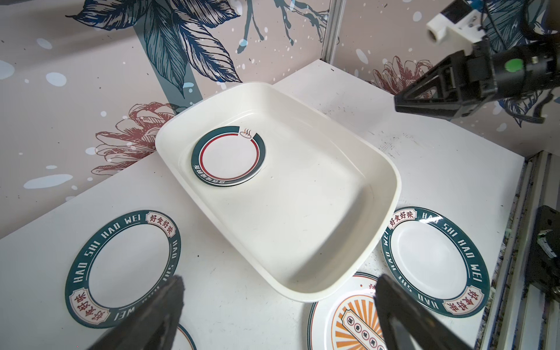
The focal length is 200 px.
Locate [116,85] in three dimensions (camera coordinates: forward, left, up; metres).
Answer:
(0.404, 0.332, 0.163)

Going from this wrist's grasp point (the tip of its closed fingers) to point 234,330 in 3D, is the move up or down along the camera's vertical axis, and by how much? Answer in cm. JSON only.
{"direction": "down", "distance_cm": 18.2}

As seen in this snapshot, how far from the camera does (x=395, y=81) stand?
71.4 centimetres

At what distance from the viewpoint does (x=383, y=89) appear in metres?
0.758

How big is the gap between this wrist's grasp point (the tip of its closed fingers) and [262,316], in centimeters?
28.2

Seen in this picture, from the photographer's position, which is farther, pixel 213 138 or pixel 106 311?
pixel 213 138

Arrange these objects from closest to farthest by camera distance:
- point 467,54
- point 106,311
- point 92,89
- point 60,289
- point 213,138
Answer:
point 467,54
point 106,311
point 60,289
point 92,89
point 213,138

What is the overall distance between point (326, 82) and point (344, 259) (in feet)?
1.914

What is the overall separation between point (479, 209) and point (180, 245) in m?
0.631

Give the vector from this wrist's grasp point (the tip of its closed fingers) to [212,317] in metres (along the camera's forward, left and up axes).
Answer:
(0.222, 0.105, -0.169)

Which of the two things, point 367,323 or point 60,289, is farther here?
point 60,289

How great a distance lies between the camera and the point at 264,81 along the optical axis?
69.0 cm

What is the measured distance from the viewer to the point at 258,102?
567 millimetres

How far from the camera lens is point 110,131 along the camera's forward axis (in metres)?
0.437

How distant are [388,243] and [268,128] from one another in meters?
0.386

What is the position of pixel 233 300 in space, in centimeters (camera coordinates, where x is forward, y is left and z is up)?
(33.0, 7.6, -20.3)

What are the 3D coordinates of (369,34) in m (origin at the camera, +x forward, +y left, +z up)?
(0.693, -0.321, 0.447)

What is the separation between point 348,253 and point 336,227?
5.7cm

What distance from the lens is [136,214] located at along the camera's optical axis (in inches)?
15.72

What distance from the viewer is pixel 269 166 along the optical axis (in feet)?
1.591

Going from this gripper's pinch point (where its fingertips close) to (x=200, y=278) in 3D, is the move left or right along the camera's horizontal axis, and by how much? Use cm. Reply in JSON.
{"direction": "left", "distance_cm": 13.7}

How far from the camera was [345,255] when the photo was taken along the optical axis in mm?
354

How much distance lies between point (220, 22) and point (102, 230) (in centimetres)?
50.2

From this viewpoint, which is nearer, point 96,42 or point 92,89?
point 96,42

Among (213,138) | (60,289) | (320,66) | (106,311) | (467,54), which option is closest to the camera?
(467,54)

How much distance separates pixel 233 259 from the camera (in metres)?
0.367

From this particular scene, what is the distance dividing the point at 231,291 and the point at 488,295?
0.431 m
